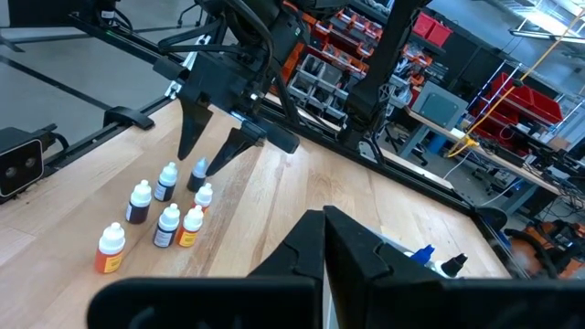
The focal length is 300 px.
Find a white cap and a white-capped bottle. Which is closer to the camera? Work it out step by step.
White cap: at (112, 240), depth: about 22.8 cm
White-capped bottle: at (169, 174), depth: about 31.8 cm
Comparison: 22.8 < 31.8
Closer to the camera: white cap
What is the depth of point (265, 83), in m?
0.324
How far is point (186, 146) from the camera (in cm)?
34.6
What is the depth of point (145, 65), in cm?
256.1
